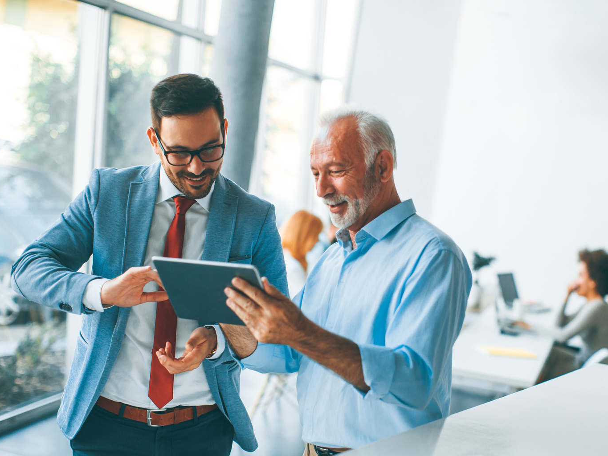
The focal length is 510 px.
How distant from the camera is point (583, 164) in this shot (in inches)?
238

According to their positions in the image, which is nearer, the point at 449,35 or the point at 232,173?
the point at 232,173

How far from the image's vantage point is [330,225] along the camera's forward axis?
6.16 meters

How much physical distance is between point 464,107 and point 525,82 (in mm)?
787

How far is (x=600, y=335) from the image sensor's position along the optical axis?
384 cm

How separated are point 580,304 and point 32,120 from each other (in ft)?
19.7

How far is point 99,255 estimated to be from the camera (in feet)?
5.22

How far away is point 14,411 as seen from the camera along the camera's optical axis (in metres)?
3.60

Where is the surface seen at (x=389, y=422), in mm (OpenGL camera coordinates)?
(235, -537, -1404)

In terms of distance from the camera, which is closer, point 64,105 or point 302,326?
point 302,326

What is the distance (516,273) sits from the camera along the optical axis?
21.2ft

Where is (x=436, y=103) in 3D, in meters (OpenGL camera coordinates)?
(1.79, 1.69, -6.88)

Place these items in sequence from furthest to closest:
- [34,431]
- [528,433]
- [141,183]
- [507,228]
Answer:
[507,228]
[34,431]
[141,183]
[528,433]

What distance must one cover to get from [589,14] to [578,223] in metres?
2.46

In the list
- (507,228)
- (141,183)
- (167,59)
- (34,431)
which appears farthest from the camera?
(507,228)

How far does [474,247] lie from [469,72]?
7.64 feet

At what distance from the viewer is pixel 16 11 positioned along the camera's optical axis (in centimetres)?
343

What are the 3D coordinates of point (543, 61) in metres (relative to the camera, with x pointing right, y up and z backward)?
(2.96, 2.06, -6.28)

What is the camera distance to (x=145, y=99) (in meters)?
4.33

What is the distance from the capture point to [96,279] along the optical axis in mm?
1465

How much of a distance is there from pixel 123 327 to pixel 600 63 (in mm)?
6372

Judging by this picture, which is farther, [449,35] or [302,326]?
[449,35]

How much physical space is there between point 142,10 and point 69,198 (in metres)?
1.56
